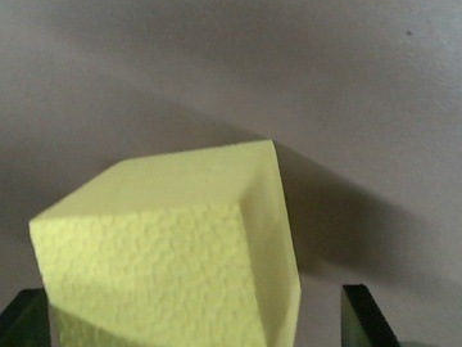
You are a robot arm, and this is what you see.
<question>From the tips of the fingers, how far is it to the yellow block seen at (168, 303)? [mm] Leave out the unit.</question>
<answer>43</answer>
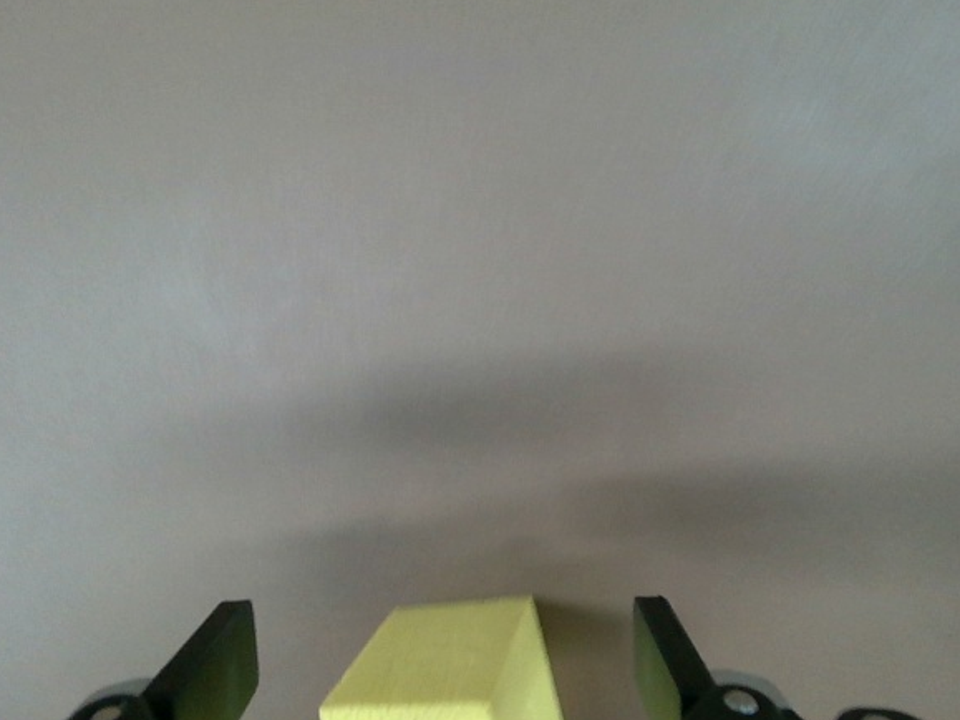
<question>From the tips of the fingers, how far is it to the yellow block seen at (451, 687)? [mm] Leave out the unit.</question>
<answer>39</answer>
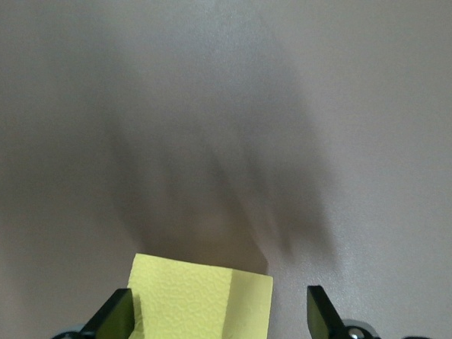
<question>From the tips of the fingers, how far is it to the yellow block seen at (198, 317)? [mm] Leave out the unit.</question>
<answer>24</answer>
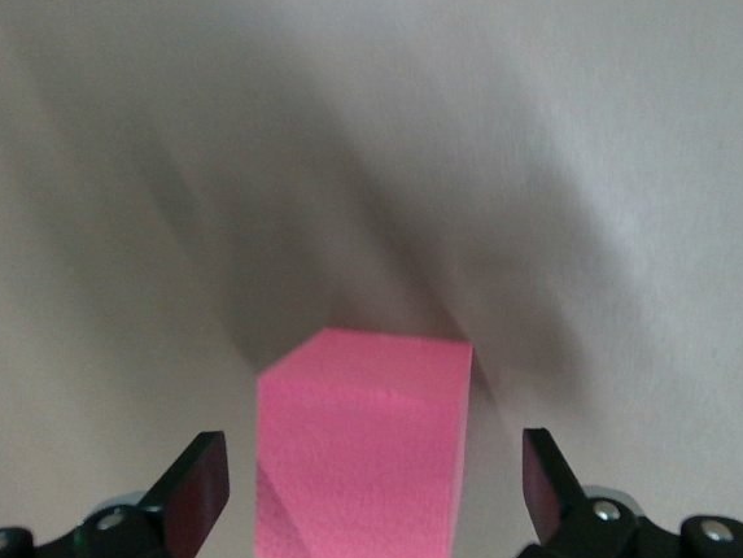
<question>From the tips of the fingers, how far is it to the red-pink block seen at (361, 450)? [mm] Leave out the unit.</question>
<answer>27</answer>
